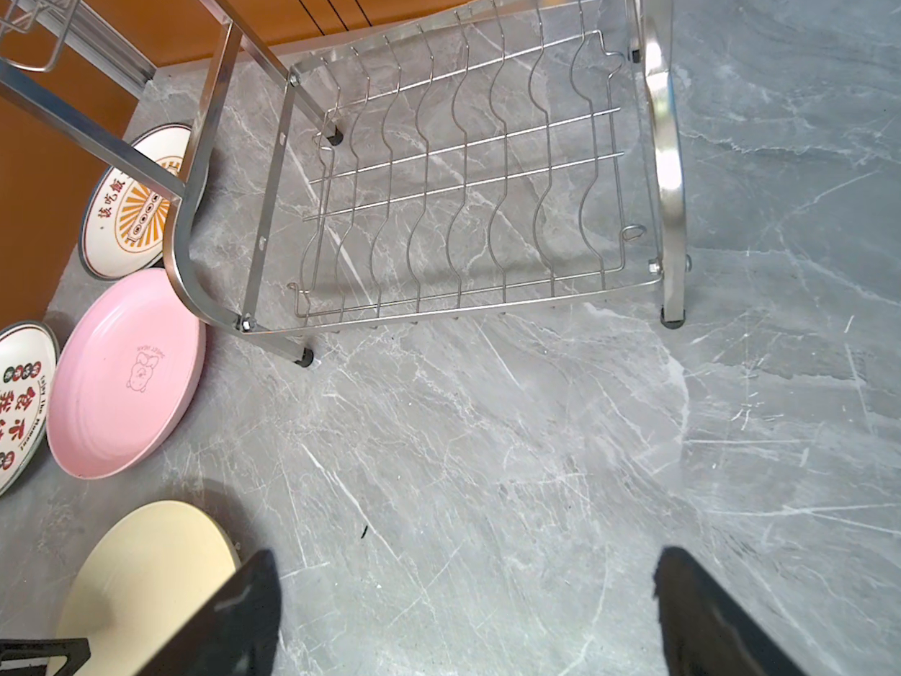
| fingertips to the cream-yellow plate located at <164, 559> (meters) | 0.45 |
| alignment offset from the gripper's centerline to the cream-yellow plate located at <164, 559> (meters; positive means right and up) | -0.26, -0.29 |
